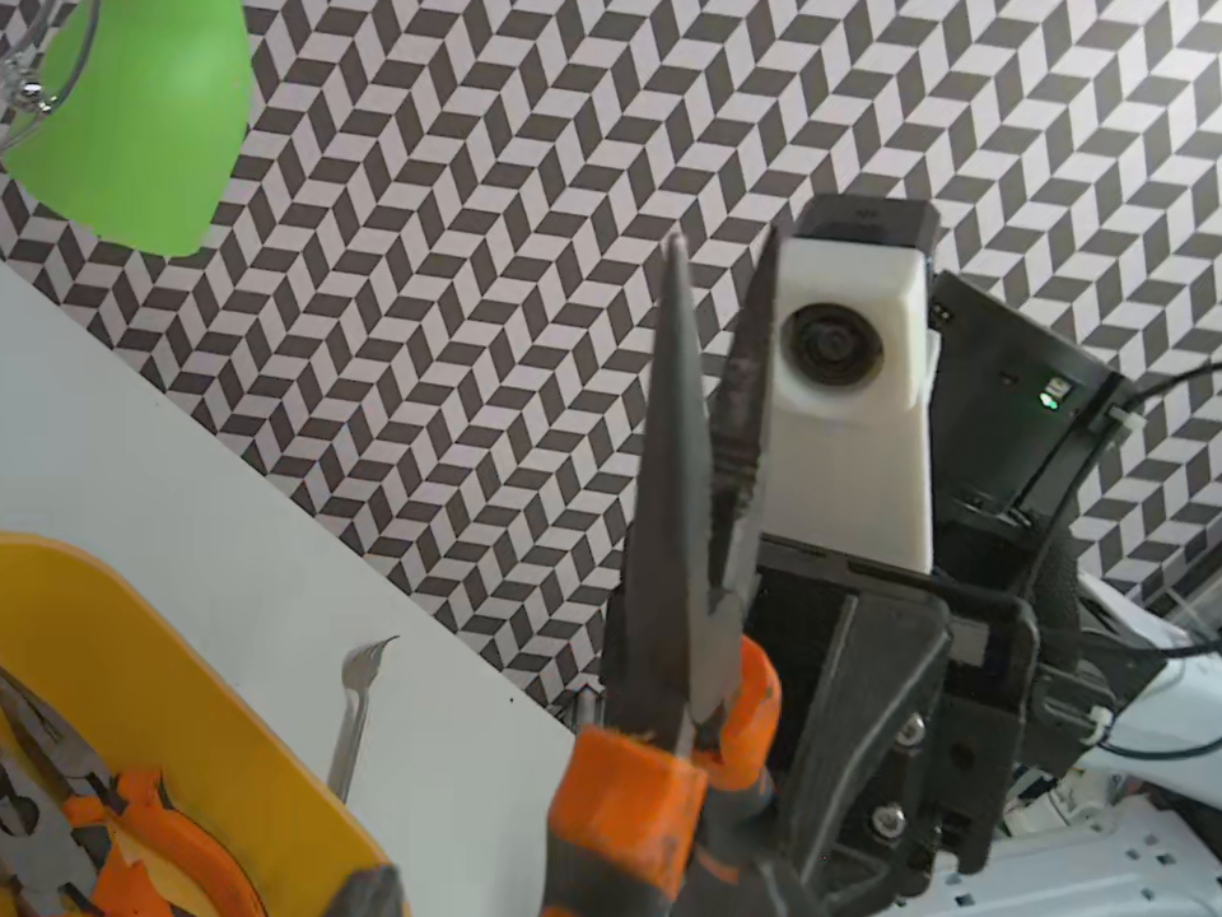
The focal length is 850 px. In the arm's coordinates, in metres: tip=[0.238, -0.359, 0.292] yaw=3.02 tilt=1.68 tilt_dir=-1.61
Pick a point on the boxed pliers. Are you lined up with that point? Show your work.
Boxed pliers: at (77, 850)
Going straight down, the gripper lands: below the picture
Error right in the picture ≈ -0.028 m
Error up in the picture ≈ 0.179 m
Picture right, in the arm's axes = (cos(yaw), sin(yaw)) = (cos(3.02), sin(3.02)) = (-0.993, 0.121)
Picture up, in the arm's axes = (-sin(yaw), cos(yaw)) = (-0.121, -0.993)
Move = error right × picture right + error up × picture up = -0.028 × (-0.993, 0.121) + 0.179 × (-0.121, -0.993) = (0.006, -0.181) m
Goal = tip + move = (0.238, -0.359) + (0.006, -0.181) = (0.244, -0.540) m
Length of the move = √(0.006² + (-0.181)²) = 0.181 m
Lined up (within 0.02 m)? 0.181 ≥ 0.02, so no
